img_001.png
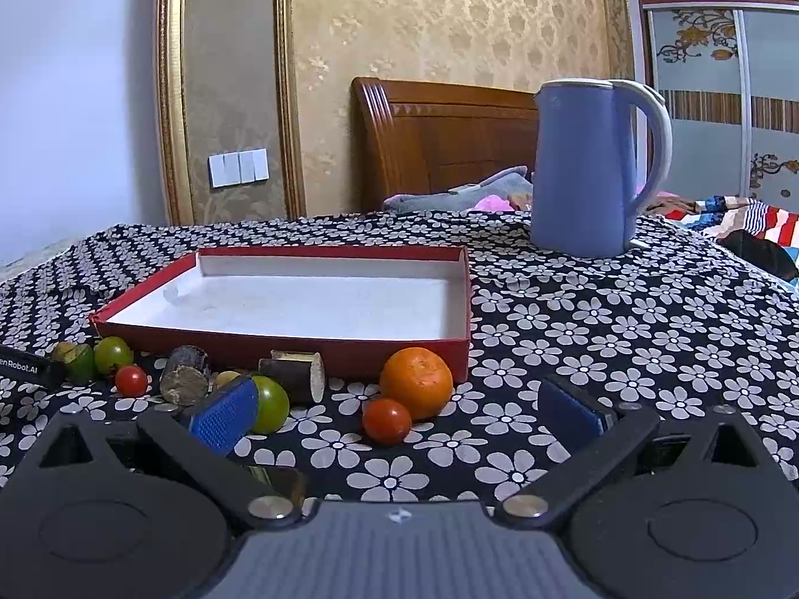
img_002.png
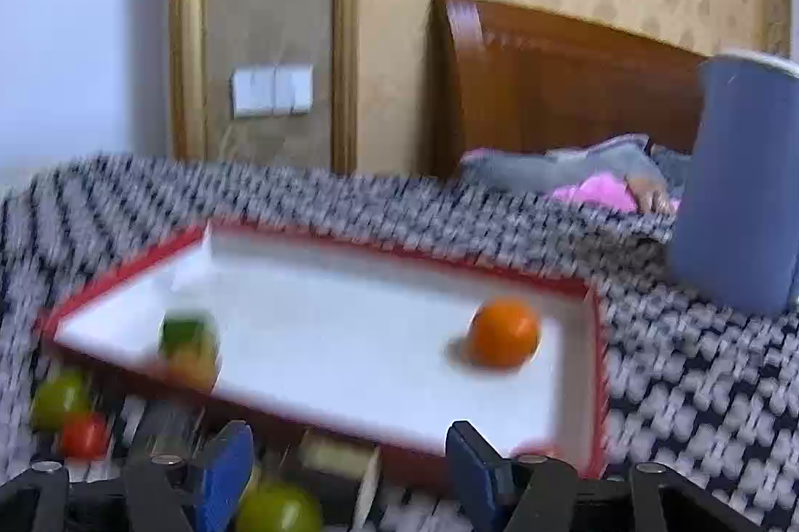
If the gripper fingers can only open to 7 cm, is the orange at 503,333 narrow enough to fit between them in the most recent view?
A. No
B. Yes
B
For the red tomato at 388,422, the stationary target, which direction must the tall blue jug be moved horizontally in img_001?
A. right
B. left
B
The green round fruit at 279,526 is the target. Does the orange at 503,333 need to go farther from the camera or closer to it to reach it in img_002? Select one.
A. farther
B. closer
B
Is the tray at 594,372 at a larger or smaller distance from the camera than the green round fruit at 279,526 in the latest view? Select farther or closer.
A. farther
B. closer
A
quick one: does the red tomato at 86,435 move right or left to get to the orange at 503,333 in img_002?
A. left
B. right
B
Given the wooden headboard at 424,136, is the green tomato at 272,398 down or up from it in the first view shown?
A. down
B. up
A
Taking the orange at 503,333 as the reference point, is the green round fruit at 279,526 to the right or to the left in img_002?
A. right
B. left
B
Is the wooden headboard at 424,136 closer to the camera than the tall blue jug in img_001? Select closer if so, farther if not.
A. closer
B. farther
B
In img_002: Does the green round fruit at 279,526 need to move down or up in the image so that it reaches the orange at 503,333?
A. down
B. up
B
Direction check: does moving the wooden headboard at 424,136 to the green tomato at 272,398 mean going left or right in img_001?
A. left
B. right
A
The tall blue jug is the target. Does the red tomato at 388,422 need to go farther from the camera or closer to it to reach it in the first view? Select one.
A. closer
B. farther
B
